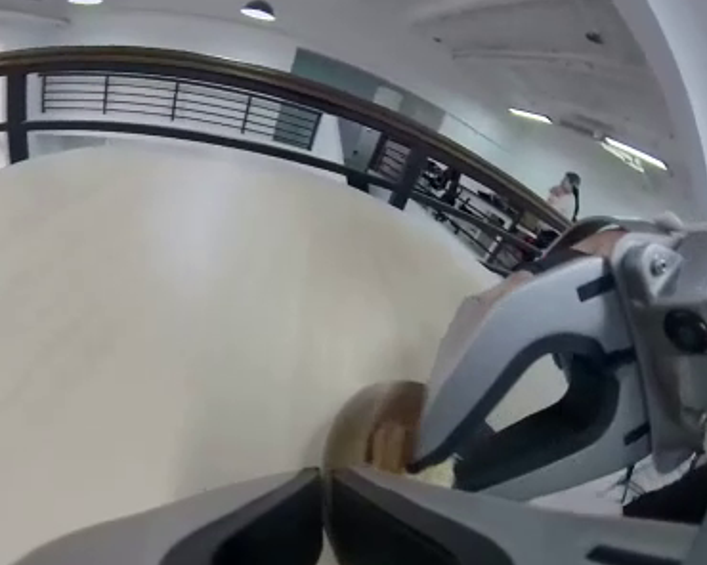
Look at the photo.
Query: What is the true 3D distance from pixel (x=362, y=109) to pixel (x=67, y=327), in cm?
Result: About 95.1 centimetres, straight-line.
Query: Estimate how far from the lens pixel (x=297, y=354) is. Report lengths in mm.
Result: Looks like 209 millimetres.
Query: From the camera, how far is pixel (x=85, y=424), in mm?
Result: 103 millimetres from the camera.
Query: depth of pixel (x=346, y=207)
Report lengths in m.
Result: Roughly 0.591 metres.
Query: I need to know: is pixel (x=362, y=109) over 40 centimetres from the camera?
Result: Yes
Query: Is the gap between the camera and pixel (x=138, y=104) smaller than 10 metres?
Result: Yes
